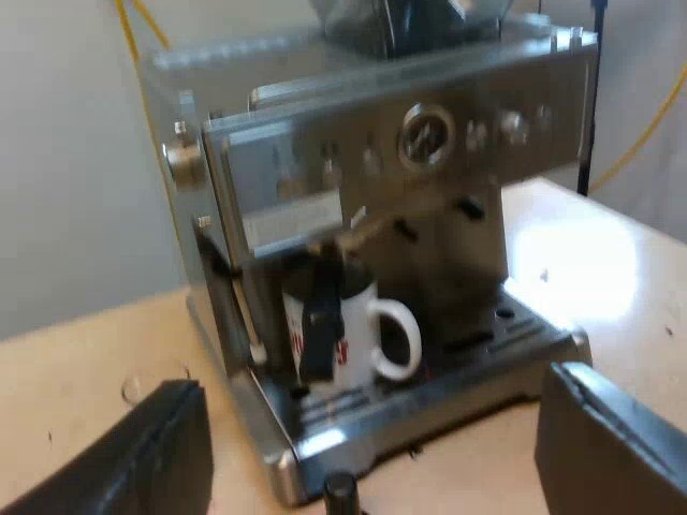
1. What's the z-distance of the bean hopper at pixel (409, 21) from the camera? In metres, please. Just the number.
0.479
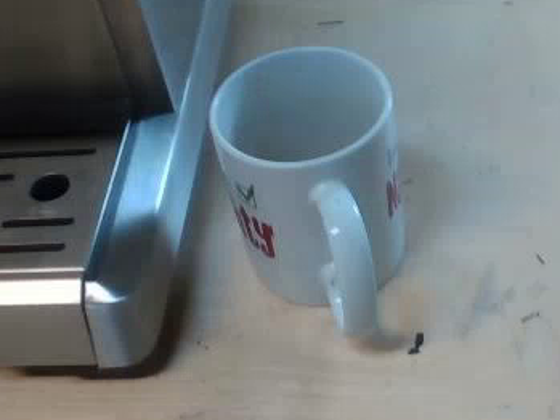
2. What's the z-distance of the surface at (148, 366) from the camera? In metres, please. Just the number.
0.470
